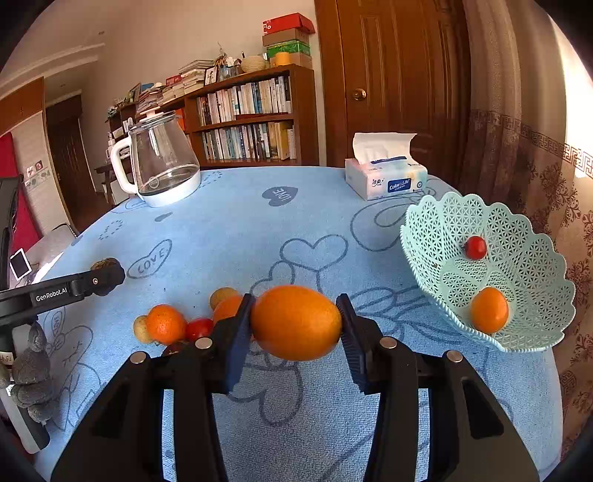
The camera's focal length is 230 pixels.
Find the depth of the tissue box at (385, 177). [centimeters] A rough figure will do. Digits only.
33
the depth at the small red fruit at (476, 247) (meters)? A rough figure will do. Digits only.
0.20
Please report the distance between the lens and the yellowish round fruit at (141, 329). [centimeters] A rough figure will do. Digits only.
16
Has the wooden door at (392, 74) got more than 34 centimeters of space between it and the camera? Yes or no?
yes
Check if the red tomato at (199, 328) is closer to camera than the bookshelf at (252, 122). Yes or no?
yes
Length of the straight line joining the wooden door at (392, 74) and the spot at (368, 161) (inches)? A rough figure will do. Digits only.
37
